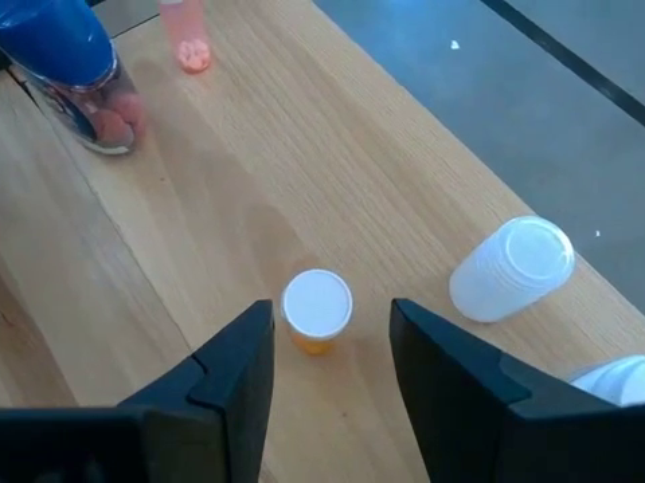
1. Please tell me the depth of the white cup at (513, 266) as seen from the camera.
It's 6.9 inches away.
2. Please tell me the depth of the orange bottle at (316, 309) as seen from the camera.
It's 6.4 inches away.
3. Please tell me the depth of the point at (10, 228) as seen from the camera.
It's 15.2 inches away.
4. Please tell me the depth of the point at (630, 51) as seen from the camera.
It's 65.5 inches away.
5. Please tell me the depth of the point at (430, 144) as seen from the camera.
It's 10.5 inches away.
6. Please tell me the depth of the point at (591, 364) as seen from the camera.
It's 8.7 inches away.
